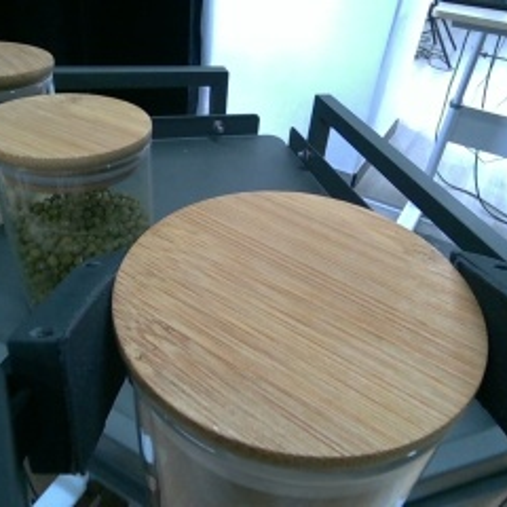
Q1. The gripper is over the green jar and must go to the lid. Which way across the image should it move, left or right?
A1. right

Q2. Suppose you skip the lid except when it is nearer the camera than the green jar. Do you skip the lid?
A2. no

Q3. A tight bounding box around the lid must grow to also include the green jar. Which side edge has to be pushed outward, the right or left one?
A3. left

Q4. Would the green jar need a longer hook than the lid to pull it in to the camera?
A4. yes

Q5. Suppose you tipped the photo onto its side so its top edge faced right. Which of the lid or the green jar would sit nearer the right edge?
A5. the green jar

Q6. If the gripper ignored the item closer to the image's bottom edge, which of the green jar or the lid would it pick?
A6. the green jar

